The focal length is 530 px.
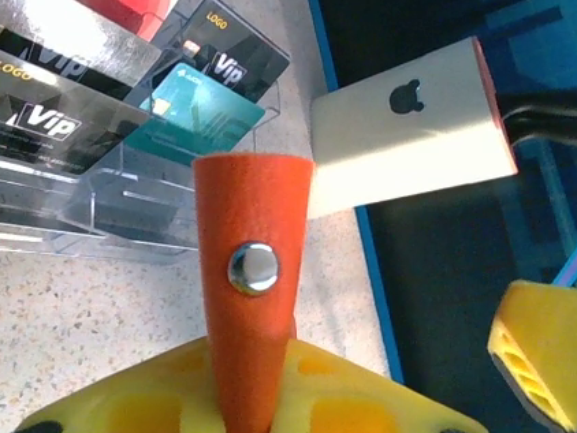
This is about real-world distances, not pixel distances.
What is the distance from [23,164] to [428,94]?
45.7 centimetres

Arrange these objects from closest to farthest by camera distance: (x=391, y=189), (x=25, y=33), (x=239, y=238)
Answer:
(x=239, y=238) → (x=25, y=33) → (x=391, y=189)

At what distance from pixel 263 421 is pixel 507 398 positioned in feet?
2.386

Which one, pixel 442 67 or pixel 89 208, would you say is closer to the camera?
pixel 89 208

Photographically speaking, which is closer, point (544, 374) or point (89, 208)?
point (544, 374)

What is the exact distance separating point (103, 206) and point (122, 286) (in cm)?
5.5

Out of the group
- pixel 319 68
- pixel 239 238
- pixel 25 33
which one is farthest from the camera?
pixel 319 68

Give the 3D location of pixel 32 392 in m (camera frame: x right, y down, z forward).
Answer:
(-0.121, 0.084, 0.248)

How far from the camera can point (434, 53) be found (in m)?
0.600

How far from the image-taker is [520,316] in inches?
8.23

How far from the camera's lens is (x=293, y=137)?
59.6 cm

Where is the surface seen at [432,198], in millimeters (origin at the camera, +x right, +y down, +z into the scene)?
(198, -26, 755)

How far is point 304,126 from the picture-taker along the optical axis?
2.080 feet

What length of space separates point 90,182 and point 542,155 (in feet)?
1.992

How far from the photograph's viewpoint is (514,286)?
21.3cm

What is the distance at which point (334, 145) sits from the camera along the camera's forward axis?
628mm

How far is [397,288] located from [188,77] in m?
0.576

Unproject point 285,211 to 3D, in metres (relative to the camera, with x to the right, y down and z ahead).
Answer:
(-0.001, -0.001, 0.067)

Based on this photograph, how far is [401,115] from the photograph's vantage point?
595 mm

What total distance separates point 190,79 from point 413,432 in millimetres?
231

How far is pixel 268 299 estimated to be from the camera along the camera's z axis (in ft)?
0.217

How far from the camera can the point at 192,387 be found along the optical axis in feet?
0.240

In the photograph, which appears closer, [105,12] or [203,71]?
[105,12]
